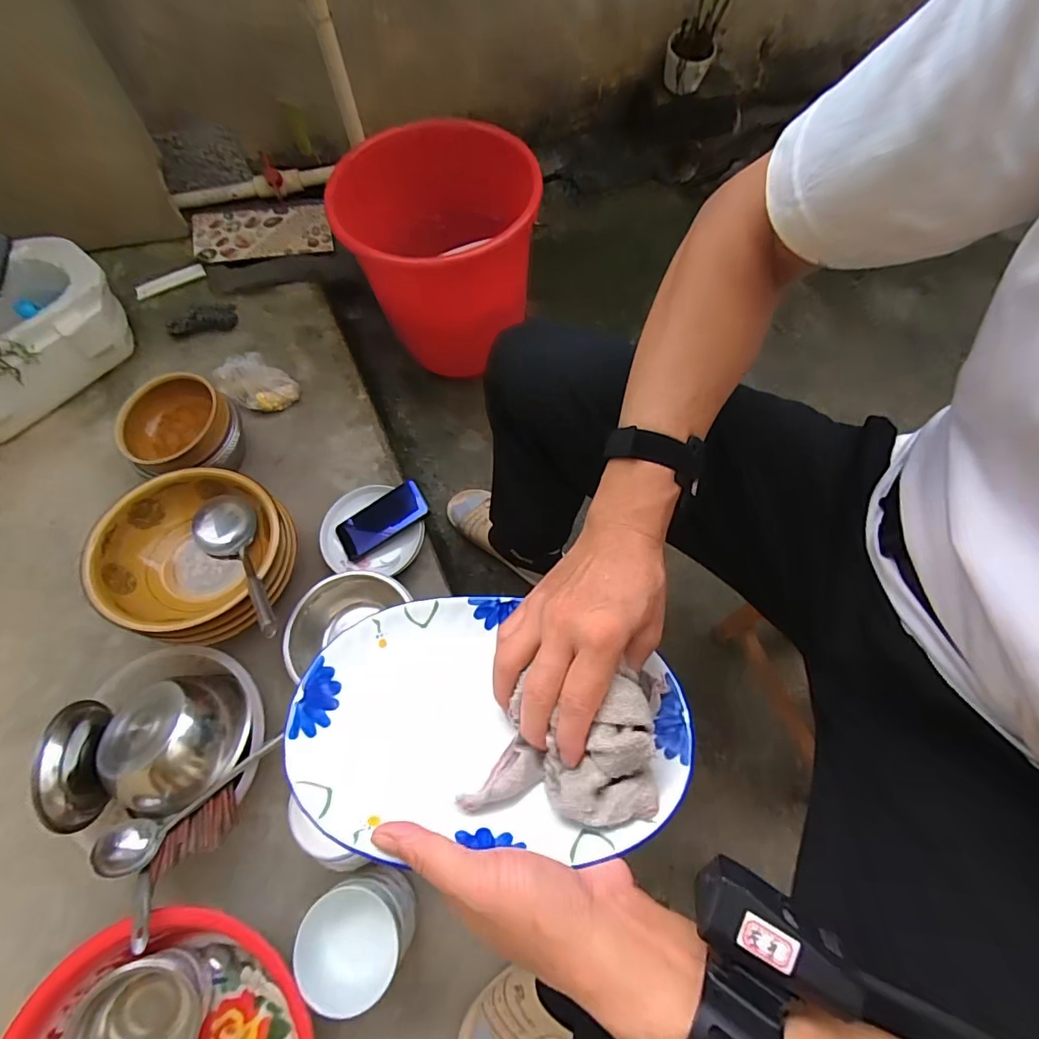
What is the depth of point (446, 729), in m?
0.334
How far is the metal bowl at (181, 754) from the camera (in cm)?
65.7
